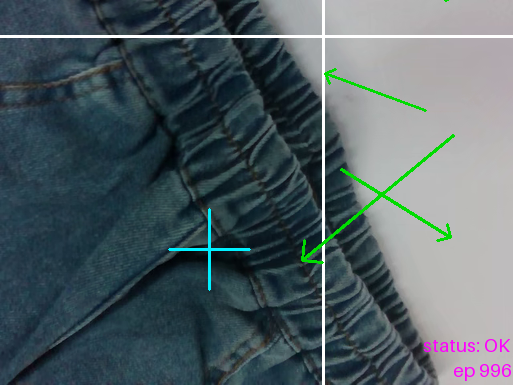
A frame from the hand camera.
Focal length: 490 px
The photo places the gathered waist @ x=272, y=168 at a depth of 7.9 inches.
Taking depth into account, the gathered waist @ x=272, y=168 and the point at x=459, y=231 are 3.7 inches apart.
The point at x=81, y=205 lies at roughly 8.4 inches from the camera.
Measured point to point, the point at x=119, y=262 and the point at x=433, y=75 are 6.2 inches apart.
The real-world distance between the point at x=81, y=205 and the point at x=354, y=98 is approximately 5.0 inches.
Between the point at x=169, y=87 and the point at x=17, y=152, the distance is 2.7 inches.
